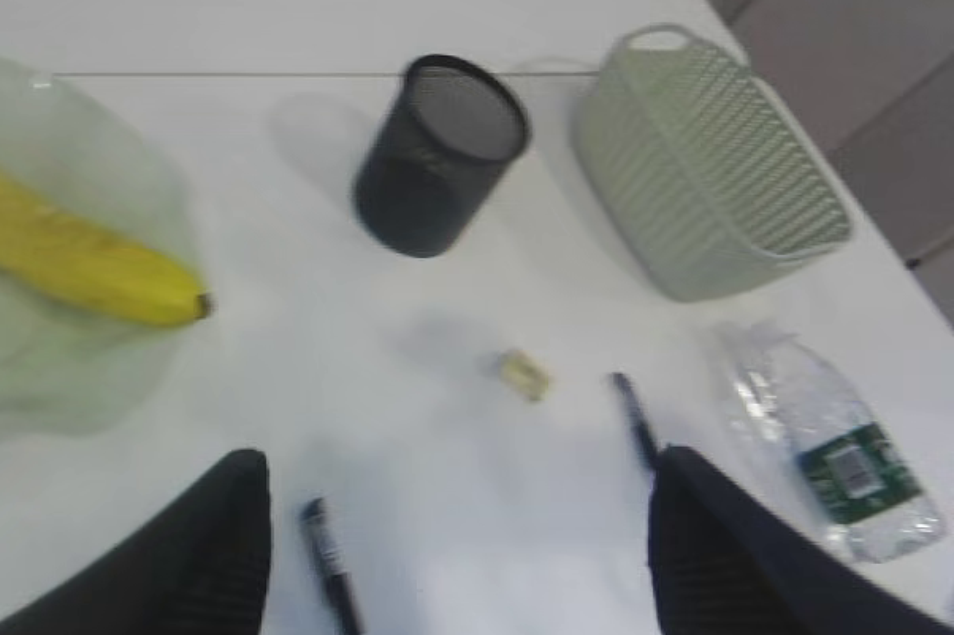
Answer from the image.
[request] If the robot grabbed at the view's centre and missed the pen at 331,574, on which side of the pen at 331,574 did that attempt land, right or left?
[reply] right
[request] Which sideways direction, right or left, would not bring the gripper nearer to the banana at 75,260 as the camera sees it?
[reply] right
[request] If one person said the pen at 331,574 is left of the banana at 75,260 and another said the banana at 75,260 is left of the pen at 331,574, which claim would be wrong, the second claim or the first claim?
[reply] the first claim
